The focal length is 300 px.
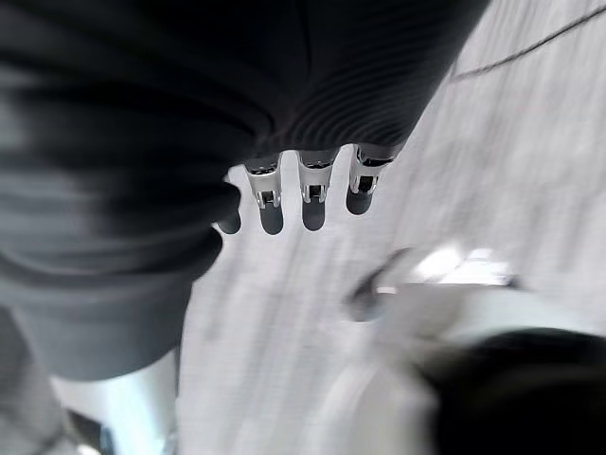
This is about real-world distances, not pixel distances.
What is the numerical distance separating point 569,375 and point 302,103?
0.542ft

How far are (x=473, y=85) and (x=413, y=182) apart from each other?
0.206 m

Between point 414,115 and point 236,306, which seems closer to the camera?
point 414,115

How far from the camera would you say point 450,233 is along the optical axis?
1.911 ft

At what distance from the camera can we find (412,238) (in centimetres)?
59.5

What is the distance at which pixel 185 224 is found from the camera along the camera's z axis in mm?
64

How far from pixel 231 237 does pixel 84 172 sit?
24.48 inches

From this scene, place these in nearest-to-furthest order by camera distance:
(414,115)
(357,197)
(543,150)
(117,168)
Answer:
(117,168) < (414,115) < (357,197) < (543,150)

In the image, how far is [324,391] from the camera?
66.9 cm

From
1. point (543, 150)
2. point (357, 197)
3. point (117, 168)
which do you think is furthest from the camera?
point (543, 150)

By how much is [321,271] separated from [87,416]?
562mm

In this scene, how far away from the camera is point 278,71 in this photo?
0.060m

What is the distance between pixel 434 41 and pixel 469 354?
0.510ft

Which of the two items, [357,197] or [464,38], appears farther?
[357,197]

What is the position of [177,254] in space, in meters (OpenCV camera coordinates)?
(-0.024, 0.003, 0.066)

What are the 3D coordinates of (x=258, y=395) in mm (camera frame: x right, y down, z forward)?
(-72, 359, 700)

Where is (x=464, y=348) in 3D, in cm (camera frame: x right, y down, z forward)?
(9.4, 5.7, 16.2)

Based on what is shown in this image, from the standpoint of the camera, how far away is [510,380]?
14.2 centimetres

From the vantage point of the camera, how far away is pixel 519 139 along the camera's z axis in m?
0.558

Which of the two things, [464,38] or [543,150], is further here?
[543,150]

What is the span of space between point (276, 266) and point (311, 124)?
581mm

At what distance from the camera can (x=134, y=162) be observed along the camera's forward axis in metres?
0.054

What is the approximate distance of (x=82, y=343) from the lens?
67mm
